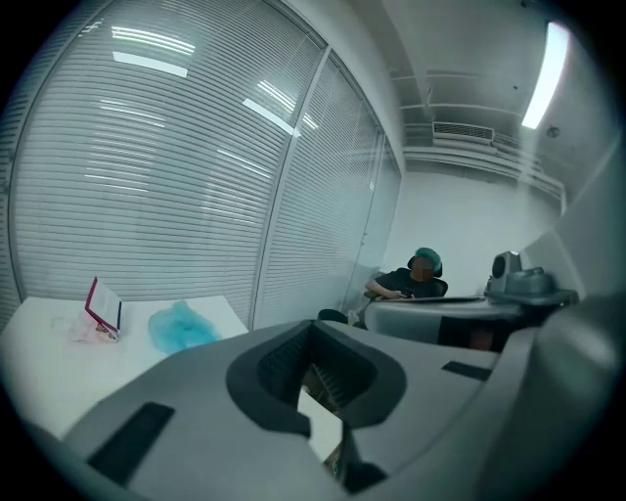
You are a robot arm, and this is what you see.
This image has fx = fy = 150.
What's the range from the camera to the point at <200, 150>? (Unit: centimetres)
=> 37.0
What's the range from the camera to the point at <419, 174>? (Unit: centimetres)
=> 202.1
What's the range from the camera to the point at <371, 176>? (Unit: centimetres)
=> 126.9
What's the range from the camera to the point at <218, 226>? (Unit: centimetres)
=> 50.7
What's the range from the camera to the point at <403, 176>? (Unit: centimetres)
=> 214.1
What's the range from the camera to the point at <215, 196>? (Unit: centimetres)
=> 46.6
